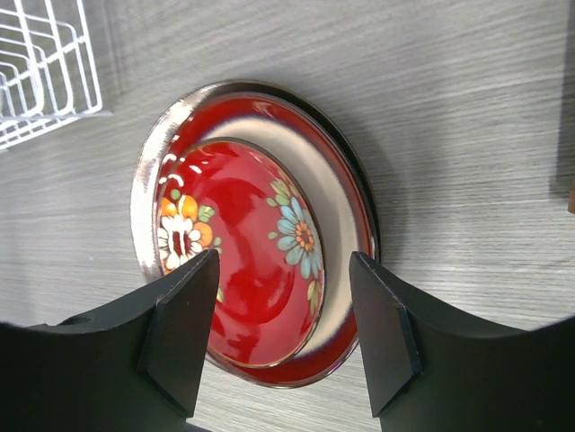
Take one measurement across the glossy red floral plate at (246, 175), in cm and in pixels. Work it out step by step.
Physical size ≈ 21.0 cm
Opposite edges: (169, 108), (353, 348)
Size in pixels = √((353 − 169)² + (348 − 108)²) = 302 px
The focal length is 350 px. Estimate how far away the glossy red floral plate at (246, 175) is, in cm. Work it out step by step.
Depth = focal length × physical size / size in pixels = 350 × 21.0 / 302 = 24.3 cm
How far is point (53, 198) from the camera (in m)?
0.426
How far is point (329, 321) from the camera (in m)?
0.214
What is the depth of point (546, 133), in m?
0.183
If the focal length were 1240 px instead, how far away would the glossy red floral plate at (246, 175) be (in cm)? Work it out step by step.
Depth = focal length × physical size / size in pixels = 1240 × 21.0 / 302 = 86.2 cm
